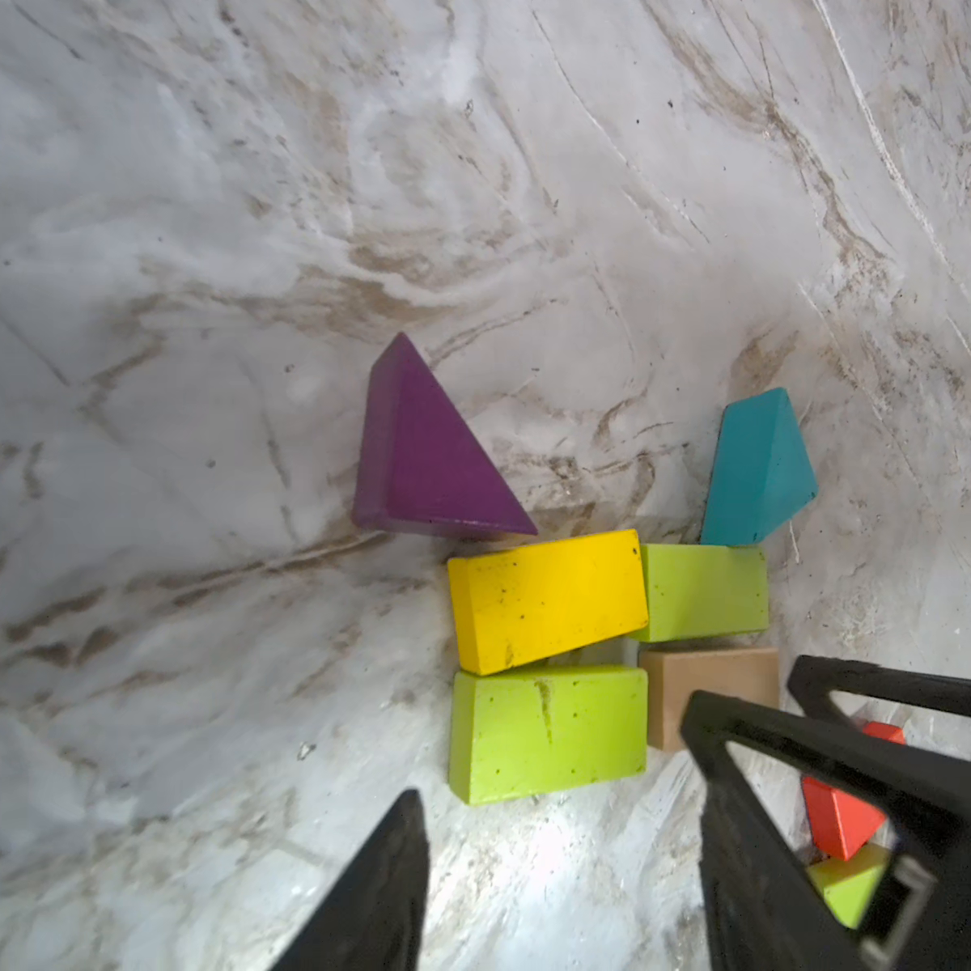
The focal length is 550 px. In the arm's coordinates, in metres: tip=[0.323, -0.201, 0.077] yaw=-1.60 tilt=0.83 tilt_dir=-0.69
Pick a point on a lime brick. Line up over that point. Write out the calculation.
Lime brick: pixel (549, 722)
Where the gripper would land: (430, 731)
Error right in the image ≈ 0.029 m
Error up in the image ≈ 0.001 m
Image right, in the arm's axes = (cos(yaw), sin(yaw)) = (cos(-1.60), sin(-1.60)) = (-0.029, -1.000)
Image up, in the arm's axes = (-sin(yaw), cos(yaw)) = (1.000, -0.029)
Move = error right * image right + error up * image up = 0.029 * (-0.029, -1.000) + 0.001 * (1.000, -0.029) = (0.000, -0.029) m
Goal = tip + move = (0.323, -0.201) + (0.000, -0.029) = (0.323, -0.230) m
Length of the move = sqrt(0.000^2 + (-0.029)^2) = 0.029 m
Lined up before the move (within 0.02 m)? 0.029 >= 0.02, so no
